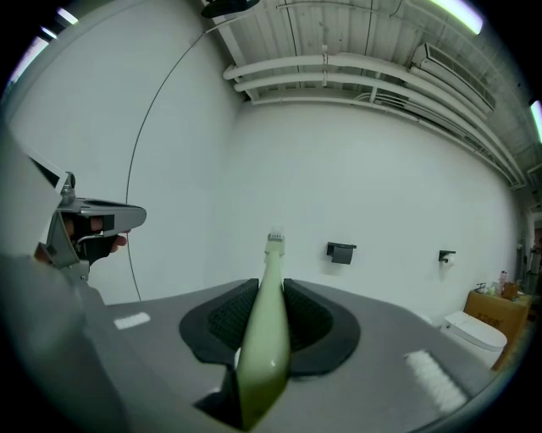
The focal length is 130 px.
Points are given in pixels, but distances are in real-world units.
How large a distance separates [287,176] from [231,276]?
3.163 ft

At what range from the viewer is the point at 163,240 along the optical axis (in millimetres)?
700

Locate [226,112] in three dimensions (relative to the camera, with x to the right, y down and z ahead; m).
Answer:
(-0.463, -1.108, 1.096)

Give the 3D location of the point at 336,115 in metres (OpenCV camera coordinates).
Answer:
(0.673, -1.033, 1.007)

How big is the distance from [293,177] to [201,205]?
81.1 centimetres

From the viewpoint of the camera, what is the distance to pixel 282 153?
3.507ft

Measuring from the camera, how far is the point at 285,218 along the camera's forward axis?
0.97 m

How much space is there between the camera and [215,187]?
1166mm

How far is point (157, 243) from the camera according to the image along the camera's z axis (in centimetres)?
65.0

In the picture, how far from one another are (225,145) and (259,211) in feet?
2.75

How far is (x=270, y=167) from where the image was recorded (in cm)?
107.2

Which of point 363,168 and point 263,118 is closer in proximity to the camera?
point 363,168

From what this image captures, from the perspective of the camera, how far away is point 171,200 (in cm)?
73.5

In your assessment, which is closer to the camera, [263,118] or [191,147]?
[191,147]

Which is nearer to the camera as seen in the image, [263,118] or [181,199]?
[181,199]

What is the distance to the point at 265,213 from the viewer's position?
1.02 metres

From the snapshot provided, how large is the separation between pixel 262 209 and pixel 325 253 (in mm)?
593
